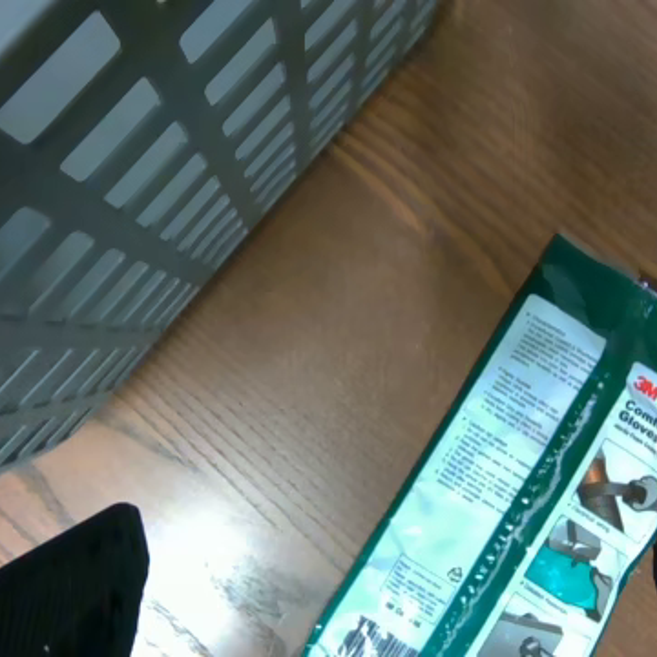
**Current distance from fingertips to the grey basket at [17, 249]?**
approx. 10.1 cm

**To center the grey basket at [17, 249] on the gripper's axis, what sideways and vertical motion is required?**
left 8.1 cm / up 3.2 cm

